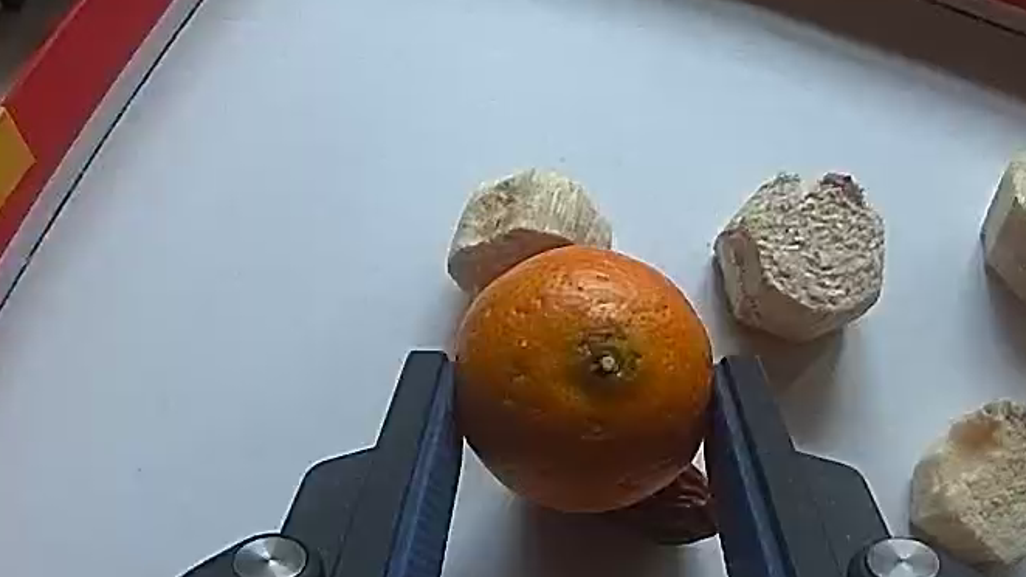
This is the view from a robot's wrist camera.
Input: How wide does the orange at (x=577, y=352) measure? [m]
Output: about 0.030 meters
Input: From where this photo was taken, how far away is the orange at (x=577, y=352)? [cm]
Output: about 10.7 centimeters
